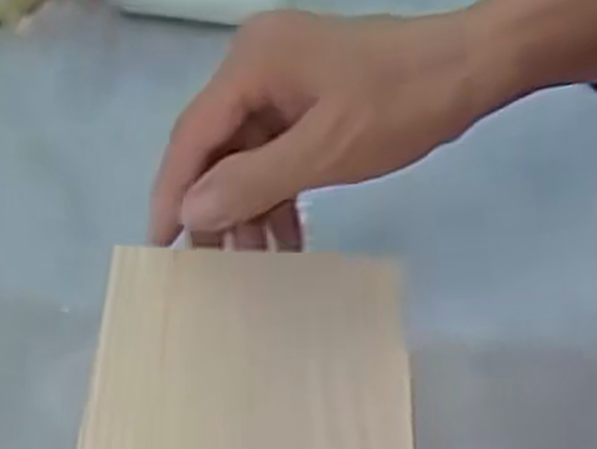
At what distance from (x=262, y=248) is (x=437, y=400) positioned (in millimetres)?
89

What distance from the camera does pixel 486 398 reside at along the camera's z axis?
1.246 feet

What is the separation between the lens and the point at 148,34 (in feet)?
1.680

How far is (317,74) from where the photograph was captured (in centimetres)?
31.4

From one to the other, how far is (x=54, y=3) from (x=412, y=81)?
0.278 meters

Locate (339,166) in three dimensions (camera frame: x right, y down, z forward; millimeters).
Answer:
(13, -18, 317)

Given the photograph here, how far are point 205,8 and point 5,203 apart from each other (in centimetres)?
15.0

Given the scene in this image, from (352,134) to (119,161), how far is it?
18.3cm

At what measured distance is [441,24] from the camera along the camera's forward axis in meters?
0.328

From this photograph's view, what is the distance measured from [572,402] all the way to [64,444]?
0.189 meters

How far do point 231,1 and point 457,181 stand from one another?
15.0cm

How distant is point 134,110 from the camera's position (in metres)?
0.484

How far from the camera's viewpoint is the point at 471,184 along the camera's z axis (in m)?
0.460

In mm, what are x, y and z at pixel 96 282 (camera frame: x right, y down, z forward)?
(-85, 24, 407)

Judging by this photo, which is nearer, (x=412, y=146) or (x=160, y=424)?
(x=160, y=424)

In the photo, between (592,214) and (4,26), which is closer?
(592,214)

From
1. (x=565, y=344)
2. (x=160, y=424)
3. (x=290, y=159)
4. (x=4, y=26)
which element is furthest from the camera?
(x=4, y=26)

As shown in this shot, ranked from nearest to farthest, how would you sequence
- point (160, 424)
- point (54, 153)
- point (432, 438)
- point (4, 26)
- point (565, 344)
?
point (160, 424)
point (432, 438)
point (565, 344)
point (54, 153)
point (4, 26)

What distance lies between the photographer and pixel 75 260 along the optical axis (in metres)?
0.420

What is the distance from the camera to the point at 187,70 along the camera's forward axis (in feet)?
1.674

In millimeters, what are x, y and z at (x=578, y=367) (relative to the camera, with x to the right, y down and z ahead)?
(107, 54, 394)

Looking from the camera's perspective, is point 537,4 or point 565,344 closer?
point 537,4

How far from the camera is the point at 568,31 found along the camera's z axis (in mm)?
330
